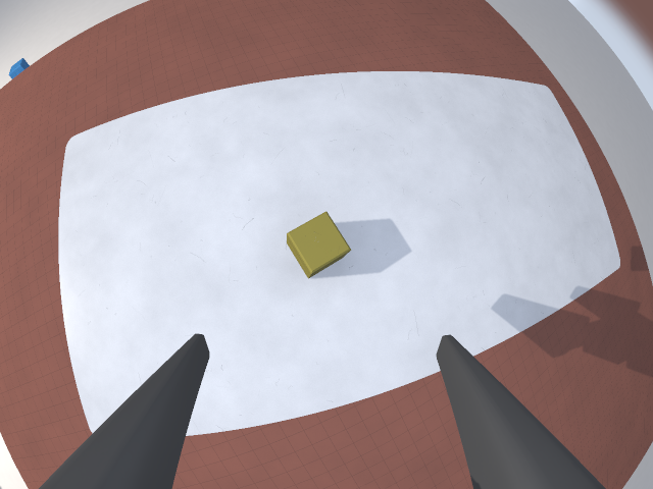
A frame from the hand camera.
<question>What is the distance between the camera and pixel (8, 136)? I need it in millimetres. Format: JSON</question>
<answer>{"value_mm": 221}</answer>
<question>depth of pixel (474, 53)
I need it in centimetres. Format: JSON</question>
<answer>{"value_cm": 33.8}</answer>
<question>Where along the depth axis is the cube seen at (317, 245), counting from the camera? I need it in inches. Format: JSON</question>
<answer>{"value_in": 8.2}</answer>
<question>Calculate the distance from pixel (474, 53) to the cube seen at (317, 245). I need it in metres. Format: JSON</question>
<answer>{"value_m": 0.380}</answer>
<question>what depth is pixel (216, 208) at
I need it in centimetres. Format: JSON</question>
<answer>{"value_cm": 23.7}</answer>
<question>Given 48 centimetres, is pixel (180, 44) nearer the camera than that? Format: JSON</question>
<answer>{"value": true}</answer>
